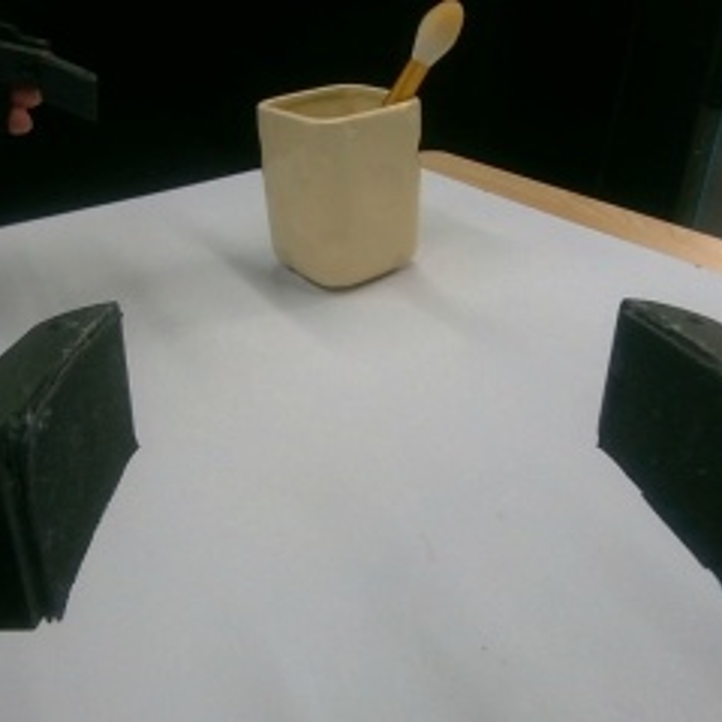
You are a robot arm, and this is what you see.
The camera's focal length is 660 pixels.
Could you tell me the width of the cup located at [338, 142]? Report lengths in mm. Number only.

99

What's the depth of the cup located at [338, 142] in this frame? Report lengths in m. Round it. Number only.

0.37

